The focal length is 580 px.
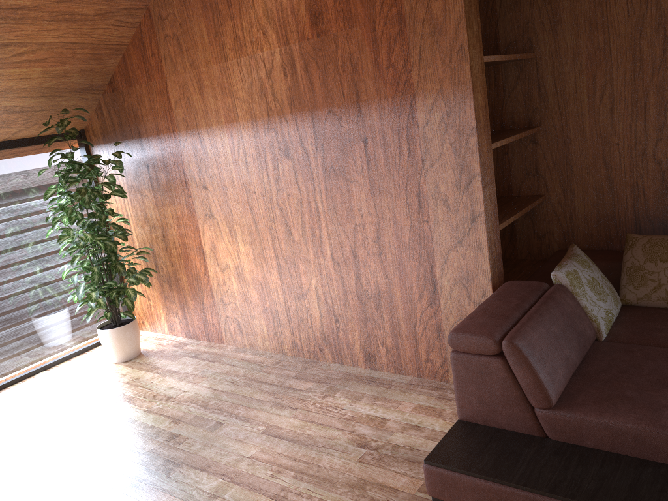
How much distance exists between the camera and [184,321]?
4.14m

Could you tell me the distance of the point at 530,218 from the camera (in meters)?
3.31

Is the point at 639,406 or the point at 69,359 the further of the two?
the point at 69,359

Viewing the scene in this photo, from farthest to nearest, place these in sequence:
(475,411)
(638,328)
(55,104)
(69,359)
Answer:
(69,359) → (55,104) → (638,328) → (475,411)

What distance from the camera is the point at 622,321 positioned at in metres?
2.57

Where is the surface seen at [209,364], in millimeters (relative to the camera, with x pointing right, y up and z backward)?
(-844, -697, -3648)

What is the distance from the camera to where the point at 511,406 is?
210 cm

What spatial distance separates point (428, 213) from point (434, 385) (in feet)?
2.90

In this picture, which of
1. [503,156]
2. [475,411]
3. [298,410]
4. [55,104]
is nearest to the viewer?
[475,411]

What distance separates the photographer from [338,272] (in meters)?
3.15

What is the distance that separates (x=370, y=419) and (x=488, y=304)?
2.68 ft

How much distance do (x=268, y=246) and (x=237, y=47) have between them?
3.65 ft

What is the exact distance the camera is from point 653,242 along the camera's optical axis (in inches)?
107

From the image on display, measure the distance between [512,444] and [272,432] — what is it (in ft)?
3.86

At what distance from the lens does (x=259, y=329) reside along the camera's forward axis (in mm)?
3679

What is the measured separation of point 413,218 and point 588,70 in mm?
1182

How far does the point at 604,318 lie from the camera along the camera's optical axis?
97.8 inches

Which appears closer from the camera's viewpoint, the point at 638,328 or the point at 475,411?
the point at 475,411

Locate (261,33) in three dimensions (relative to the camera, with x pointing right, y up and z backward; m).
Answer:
(-0.42, 1.14, -2.99)

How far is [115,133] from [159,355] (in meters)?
1.55

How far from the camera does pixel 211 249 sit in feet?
12.2

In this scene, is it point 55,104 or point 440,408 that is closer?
point 440,408

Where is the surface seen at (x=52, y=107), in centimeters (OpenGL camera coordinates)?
(-188, 95, -374)
